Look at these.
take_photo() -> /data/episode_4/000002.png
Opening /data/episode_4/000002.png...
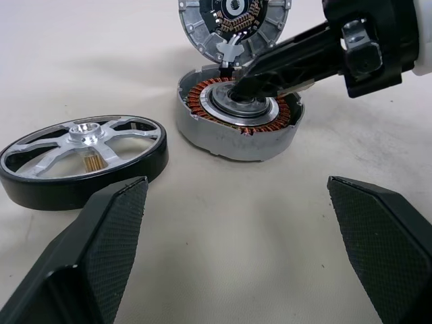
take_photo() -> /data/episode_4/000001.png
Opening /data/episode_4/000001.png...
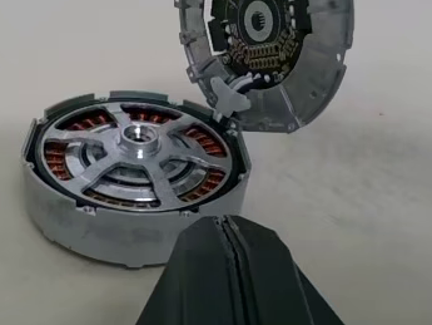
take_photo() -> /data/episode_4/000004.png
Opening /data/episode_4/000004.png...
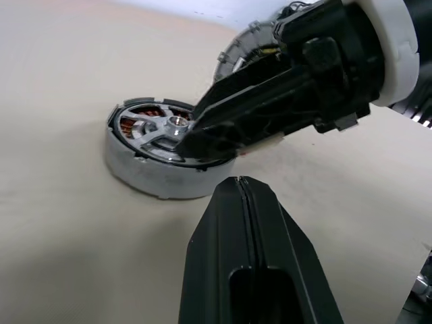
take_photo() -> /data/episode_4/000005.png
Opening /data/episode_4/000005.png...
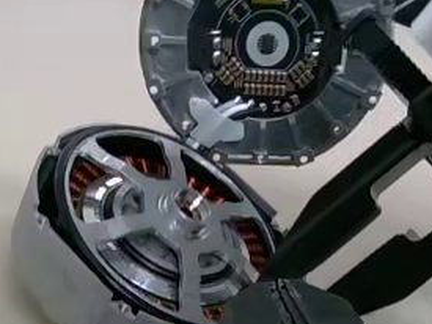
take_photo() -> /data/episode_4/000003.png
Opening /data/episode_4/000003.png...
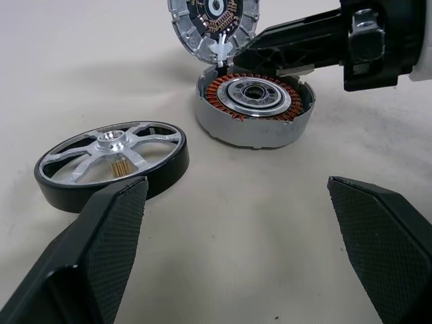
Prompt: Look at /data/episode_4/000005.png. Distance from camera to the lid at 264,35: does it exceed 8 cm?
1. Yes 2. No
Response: 1.

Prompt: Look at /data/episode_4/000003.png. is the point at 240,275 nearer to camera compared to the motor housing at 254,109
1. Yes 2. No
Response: 1.

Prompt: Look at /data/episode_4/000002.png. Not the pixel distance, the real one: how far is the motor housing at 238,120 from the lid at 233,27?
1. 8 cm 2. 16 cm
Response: 1.

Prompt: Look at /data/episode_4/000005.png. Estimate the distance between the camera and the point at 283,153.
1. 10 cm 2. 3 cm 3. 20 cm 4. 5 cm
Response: 3.

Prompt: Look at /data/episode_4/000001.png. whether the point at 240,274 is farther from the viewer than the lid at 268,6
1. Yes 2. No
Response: 2.

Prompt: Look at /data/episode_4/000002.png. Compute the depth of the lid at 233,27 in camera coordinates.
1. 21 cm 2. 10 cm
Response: 1.

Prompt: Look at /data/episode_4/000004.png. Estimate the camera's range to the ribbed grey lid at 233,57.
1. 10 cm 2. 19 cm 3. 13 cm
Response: 2.

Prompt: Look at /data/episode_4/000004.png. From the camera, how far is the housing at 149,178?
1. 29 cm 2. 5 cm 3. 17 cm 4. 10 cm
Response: 3.

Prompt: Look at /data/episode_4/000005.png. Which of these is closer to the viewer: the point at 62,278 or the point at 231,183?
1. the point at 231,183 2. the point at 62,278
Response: 2.

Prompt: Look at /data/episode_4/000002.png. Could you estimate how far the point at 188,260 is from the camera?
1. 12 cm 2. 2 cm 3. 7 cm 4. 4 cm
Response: 1.

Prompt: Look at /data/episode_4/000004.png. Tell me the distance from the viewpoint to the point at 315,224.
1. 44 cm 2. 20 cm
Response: 2.

